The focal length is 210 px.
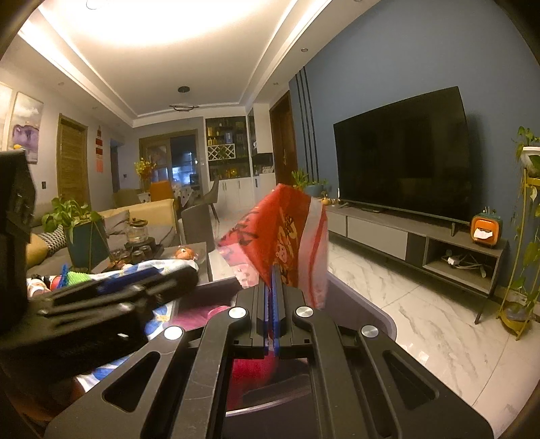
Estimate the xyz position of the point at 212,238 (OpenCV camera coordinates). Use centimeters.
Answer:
(-63.8, 18.2, 225.8)

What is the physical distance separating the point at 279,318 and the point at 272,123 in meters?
4.64

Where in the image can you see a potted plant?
(78, 230)

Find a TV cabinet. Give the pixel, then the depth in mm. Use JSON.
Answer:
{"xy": [405, 236], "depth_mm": 1099}

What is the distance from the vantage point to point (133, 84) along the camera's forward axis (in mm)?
2347

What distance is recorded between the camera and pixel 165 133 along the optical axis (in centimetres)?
425.9

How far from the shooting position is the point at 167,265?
1.598 ft

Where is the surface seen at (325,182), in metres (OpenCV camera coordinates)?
(0.715, -0.515, 2.601)

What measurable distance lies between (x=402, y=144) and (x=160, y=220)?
7.515 ft

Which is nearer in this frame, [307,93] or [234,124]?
[307,93]

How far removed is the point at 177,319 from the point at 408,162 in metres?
1.59

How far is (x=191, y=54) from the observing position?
2.05m

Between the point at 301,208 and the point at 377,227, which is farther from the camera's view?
the point at 377,227

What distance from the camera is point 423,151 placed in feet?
3.52

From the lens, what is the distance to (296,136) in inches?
126.81

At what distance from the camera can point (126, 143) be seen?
12.995 ft

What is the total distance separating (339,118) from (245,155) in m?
3.15

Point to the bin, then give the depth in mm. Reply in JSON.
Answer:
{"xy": [371, 306], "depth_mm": 195}

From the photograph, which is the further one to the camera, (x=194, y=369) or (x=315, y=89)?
(x=315, y=89)

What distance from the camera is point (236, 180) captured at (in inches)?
190.90
